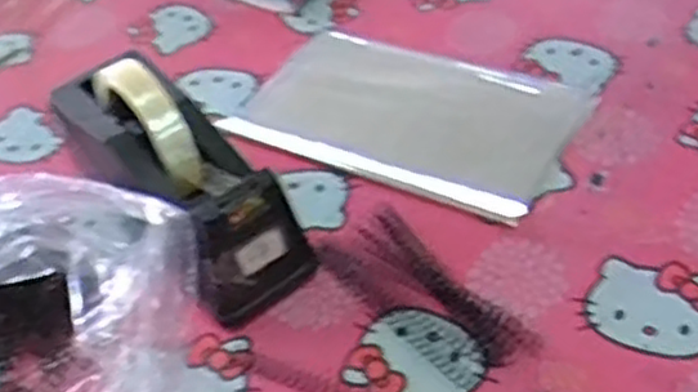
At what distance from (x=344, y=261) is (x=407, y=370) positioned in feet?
0.32

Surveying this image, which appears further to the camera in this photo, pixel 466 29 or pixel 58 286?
pixel 466 29

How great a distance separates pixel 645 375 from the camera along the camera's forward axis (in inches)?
19.43

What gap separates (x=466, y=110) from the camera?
0.66m

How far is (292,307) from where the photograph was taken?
0.56 metres

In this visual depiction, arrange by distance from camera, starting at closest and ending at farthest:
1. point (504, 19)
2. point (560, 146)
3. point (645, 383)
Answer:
point (645, 383), point (560, 146), point (504, 19)

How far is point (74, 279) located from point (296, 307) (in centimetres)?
14.4

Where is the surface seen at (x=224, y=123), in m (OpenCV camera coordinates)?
(-0.100, -0.059, 0.697)

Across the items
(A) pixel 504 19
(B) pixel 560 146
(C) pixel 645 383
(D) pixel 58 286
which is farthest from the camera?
(A) pixel 504 19

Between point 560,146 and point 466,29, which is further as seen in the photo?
point 466,29

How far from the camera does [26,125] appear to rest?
728 millimetres

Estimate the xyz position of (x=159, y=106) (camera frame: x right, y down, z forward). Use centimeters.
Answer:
(-11.8, -5.6, 53.8)

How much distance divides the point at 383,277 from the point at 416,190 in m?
0.08

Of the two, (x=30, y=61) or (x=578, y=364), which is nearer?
(x=578, y=364)

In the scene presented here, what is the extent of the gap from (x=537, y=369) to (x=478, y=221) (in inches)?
4.97

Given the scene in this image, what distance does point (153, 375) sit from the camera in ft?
1.53

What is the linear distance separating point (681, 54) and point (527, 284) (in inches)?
11.46

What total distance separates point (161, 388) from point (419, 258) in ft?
0.61

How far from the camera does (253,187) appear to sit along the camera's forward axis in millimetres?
520

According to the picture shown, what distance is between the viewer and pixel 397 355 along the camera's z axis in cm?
51.8

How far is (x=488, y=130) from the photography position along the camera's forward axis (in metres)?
0.65

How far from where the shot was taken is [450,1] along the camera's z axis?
803mm

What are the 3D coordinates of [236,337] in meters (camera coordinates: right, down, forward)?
(-0.071, 0.090, 0.544)
